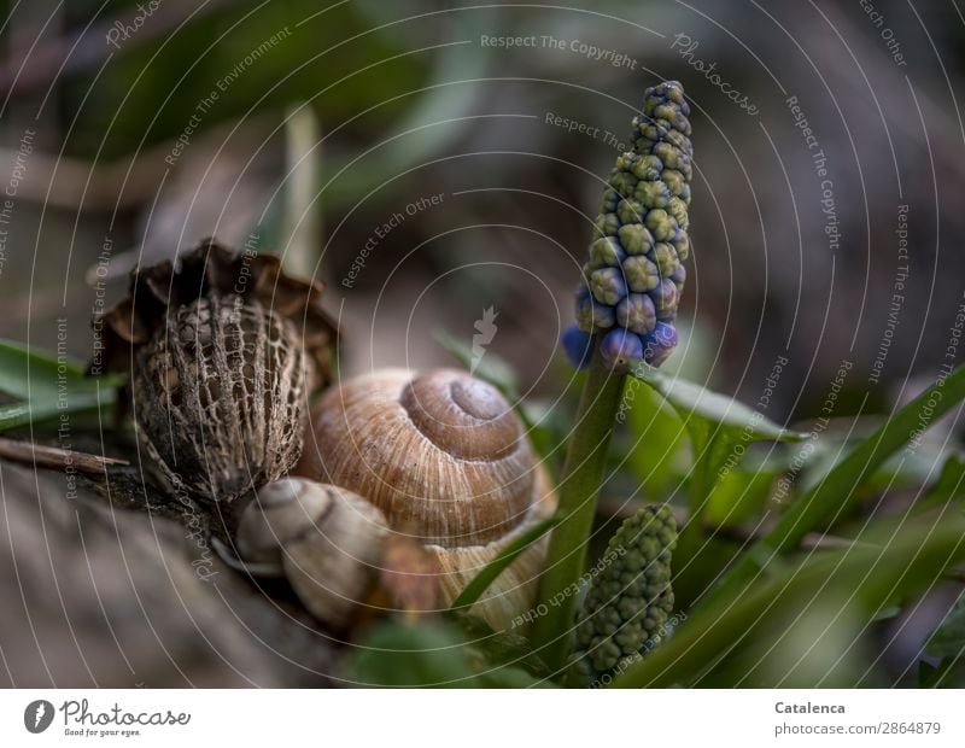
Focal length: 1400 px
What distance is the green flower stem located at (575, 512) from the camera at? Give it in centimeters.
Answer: 18.9 centimeters
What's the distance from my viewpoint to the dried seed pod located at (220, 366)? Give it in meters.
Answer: 0.190 meters
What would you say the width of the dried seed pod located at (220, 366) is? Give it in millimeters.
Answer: 32 millimeters
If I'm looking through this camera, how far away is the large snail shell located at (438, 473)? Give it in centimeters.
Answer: 19.2 centimeters
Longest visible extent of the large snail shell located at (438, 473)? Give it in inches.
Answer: 1.5 inches
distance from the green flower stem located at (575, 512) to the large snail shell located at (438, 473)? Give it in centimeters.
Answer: 2.0 centimeters
